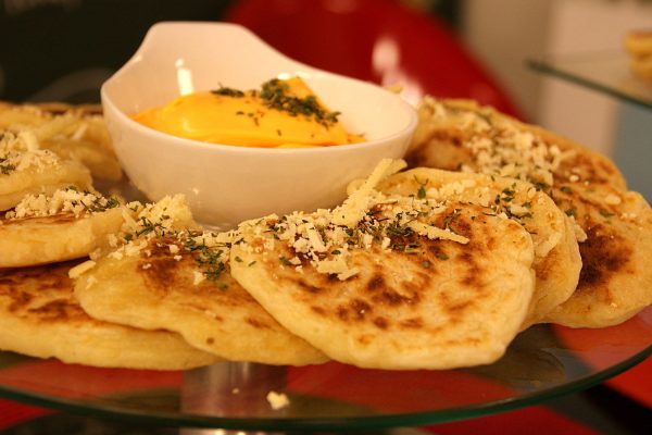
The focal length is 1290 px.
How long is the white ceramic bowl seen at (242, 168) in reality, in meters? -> ~0.105 meters
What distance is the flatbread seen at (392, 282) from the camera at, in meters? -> ~0.375 meters
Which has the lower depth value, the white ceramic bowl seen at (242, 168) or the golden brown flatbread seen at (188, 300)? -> the golden brown flatbread
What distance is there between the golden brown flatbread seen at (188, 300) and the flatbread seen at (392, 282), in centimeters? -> ~6.0 centimeters
